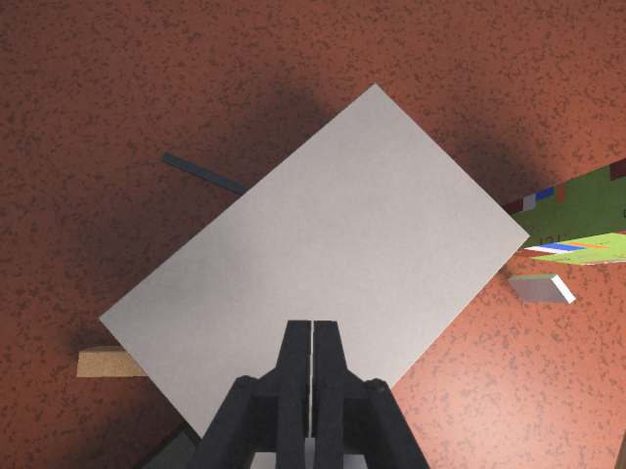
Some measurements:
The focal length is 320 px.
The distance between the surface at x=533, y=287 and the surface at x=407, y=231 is 14.3 cm.
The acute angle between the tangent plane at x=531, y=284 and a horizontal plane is 90°.
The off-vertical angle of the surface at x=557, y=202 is 0°.
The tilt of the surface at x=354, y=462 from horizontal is 90°.
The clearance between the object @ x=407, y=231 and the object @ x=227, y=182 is 1.6 cm.
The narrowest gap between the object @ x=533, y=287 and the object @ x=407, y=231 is 4.4 cm.
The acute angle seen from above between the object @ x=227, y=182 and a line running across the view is 23°.
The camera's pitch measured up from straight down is 11°.
